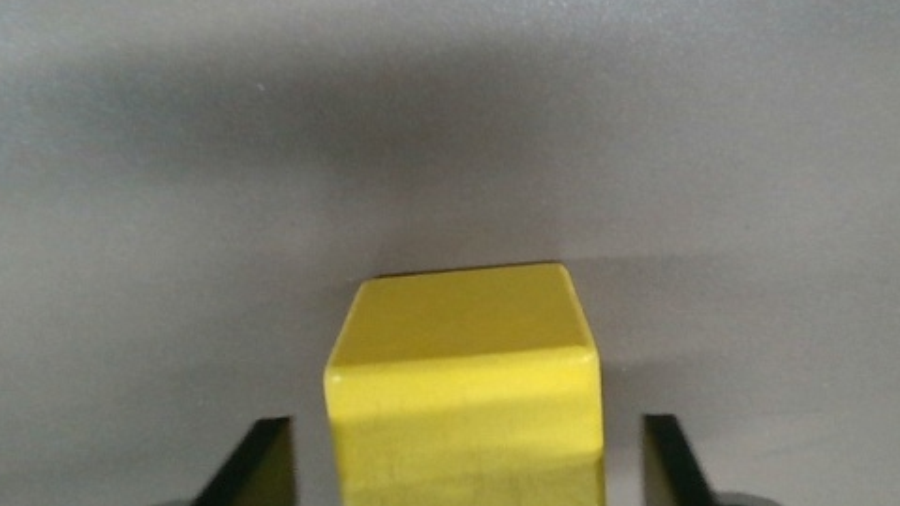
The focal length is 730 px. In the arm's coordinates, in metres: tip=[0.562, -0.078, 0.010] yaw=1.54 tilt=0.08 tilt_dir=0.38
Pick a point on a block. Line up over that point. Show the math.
Block: pixel (466, 454)
Going straight down, the gripper lands at: (467, 441)
Gap right in the picture ≈ 0.001 m
Gap up in the picture ≈ 0.017 m
Picture right, in the arm's axes = (cos(yaw), sin(yaw)) = (cos(1.54), sin(1.54)) = (0.031, 1.000)
Picture up, in the arm's axes = (-sin(yaw), cos(yaw)) = (-1.000, 0.031)
Move = gap right × picture right + gap up × picture up = 0.001 × (0.031, 1.000) + 0.017 × (-1.000, 0.031) = (-0.017, 0.002) m
New position = tip + move = (0.562, -0.078) + (-0.017, 0.002) = (0.545, -0.076) m
Distance to move = √((-0.017)² + 0.002²) = 0.017 m
Lined up already (within 0.02 m)? 0.017 < 0.02, so yes
